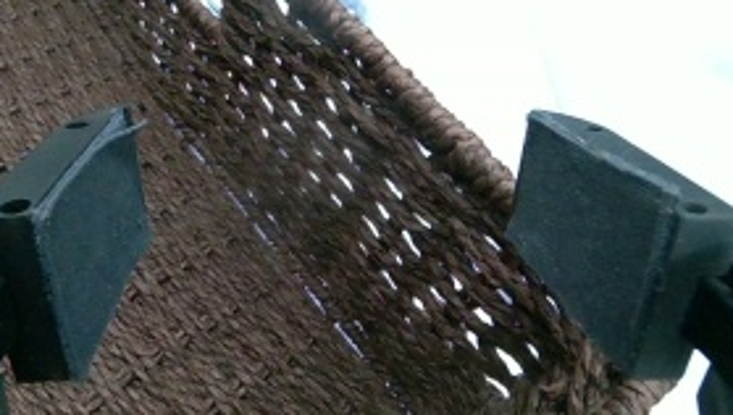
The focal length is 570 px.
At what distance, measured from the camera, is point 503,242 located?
138 mm

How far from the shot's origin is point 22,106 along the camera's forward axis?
234 millimetres

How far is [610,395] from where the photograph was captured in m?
0.116

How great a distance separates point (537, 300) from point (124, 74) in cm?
21.1

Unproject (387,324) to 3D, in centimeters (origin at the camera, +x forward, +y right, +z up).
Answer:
(19.7, 0.6, -4.0)

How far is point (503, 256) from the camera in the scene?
140 millimetres

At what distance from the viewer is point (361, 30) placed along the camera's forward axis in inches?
5.66

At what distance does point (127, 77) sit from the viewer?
0.256 m

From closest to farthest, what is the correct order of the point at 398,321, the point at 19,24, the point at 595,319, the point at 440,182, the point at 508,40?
the point at 595,319, the point at 440,182, the point at 398,321, the point at 19,24, the point at 508,40

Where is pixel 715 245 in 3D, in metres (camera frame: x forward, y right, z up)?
(0.082, 0.046, -0.005)

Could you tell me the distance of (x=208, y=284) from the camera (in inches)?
8.55

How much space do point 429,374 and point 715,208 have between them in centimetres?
12.5

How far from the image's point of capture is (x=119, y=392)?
0.189 meters

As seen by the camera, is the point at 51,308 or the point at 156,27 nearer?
the point at 51,308

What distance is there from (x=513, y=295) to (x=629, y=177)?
0.204ft

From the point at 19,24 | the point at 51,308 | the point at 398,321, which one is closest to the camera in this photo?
the point at 51,308

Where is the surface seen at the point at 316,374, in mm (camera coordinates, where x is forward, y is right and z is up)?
(212, -19, -62)

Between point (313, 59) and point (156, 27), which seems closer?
point (313, 59)

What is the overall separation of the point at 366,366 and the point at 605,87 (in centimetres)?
22.6

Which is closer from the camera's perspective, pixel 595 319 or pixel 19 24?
pixel 595 319

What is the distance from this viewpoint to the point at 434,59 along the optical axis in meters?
0.318

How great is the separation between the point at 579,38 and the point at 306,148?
245mm

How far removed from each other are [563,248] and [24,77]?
9.59 inches
